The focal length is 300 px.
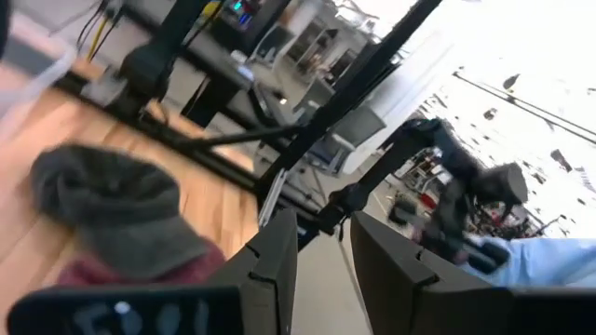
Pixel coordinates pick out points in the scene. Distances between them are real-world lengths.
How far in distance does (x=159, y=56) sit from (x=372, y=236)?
66.2cm

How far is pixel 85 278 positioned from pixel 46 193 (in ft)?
0.47

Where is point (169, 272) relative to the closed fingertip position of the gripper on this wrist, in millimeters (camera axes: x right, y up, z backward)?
(-198, -127, -322)

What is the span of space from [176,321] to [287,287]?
4.3 centimetres

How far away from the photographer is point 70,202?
0.42 m

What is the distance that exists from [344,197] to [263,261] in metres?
0.87

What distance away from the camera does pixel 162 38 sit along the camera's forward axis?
602 millimetres

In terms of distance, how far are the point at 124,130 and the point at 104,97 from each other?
82 millimetres

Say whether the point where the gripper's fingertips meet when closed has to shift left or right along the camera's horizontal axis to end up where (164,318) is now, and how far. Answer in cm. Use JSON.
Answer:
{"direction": "left", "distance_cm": 2.7}

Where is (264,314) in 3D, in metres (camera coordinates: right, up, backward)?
(-0.006, -0.024, -0.050)

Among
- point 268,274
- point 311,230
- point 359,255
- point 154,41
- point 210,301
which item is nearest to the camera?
point 210,301

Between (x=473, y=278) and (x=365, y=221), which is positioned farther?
(x=365, y=221)

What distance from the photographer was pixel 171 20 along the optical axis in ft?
1.94

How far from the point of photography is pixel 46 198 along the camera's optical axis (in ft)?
1.39

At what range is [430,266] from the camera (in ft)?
0.22

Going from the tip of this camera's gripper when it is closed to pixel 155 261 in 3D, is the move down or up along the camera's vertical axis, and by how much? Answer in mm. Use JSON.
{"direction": "down", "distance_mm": 110}

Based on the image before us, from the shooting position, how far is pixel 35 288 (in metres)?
0.36

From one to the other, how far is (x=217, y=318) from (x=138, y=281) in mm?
439

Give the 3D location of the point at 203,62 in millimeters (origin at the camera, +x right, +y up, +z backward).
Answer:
(-334, 371, -1032)

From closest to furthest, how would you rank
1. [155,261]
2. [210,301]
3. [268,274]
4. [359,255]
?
[210,301]
[268,274]
[359,255]
[155,261]

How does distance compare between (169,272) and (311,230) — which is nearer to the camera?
(169,272)

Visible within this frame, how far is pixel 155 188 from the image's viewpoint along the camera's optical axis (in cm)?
51.0

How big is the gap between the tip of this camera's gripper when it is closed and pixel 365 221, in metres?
0.02

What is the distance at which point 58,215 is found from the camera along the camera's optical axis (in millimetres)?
431

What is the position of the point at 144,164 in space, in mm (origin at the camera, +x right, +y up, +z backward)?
(-279, 11, -536)

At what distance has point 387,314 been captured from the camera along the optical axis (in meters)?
0.08

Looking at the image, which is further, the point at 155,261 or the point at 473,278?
the point at 155,261
